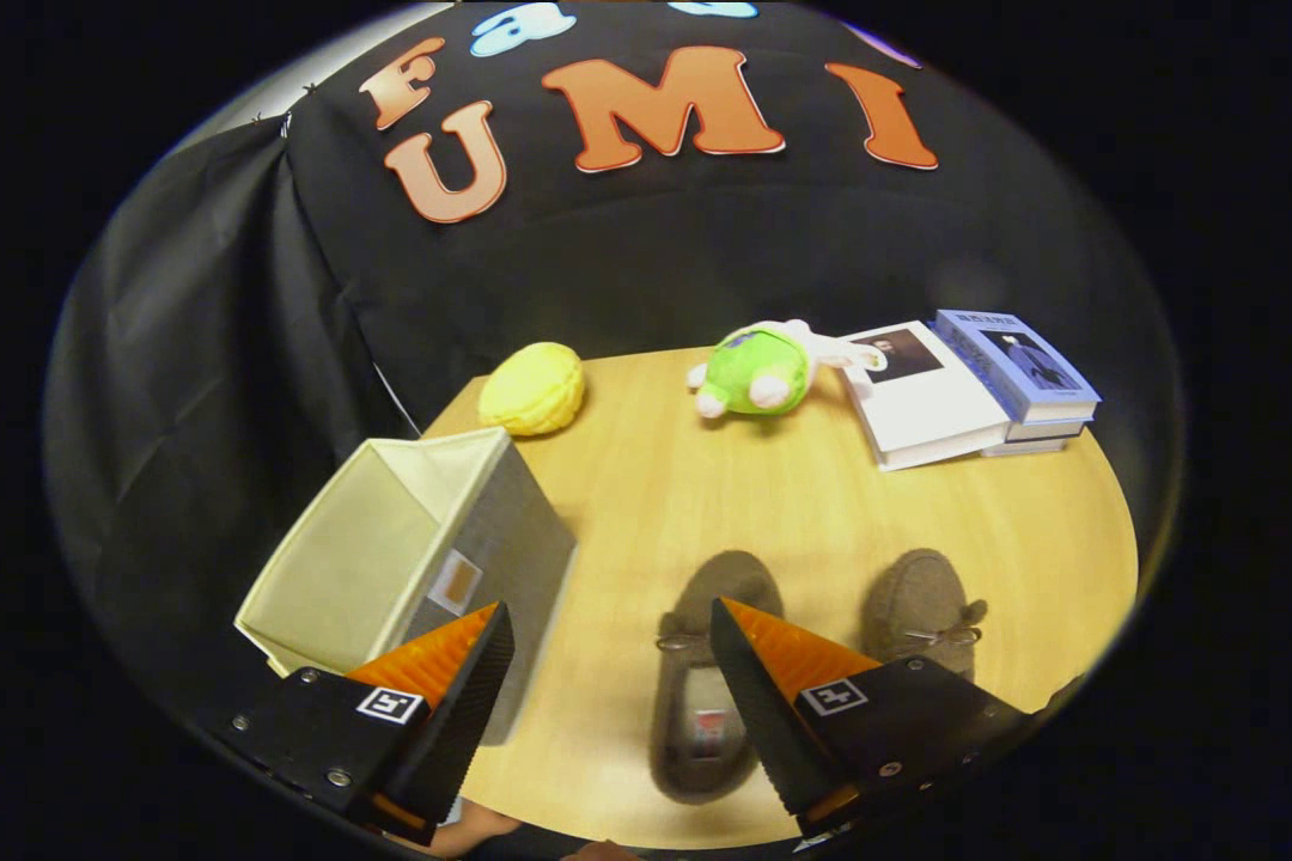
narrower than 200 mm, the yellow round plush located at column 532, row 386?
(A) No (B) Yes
(B) Yes
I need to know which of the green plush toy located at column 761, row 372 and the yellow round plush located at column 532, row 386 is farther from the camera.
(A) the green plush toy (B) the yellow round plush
(B) the yellow round plush
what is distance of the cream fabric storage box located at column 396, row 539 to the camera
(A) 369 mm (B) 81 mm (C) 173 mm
(A) 369 mm
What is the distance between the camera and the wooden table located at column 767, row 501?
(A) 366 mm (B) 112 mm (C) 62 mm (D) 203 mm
(A) 366 mm
